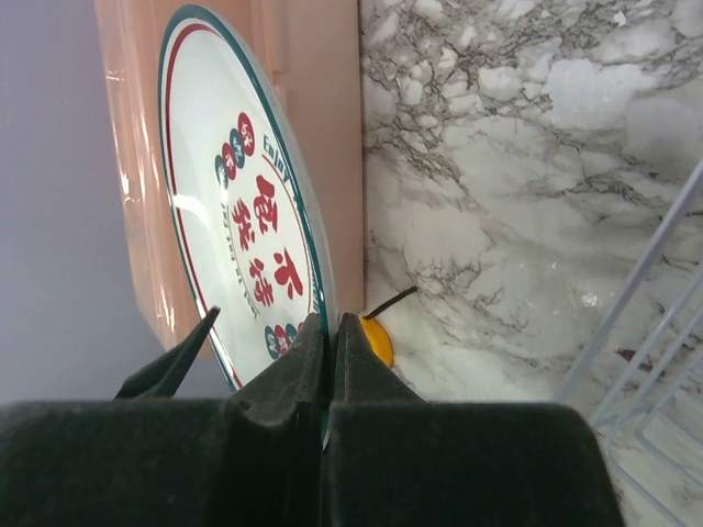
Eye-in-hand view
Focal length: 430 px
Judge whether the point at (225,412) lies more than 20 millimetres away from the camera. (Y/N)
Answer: Y.
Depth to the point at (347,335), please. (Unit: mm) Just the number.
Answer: 117
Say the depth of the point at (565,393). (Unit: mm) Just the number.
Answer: 301
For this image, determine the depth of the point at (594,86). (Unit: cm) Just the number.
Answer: 25.6
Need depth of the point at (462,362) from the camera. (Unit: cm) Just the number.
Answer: 38.0
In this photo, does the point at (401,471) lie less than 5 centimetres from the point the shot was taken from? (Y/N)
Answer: Y.
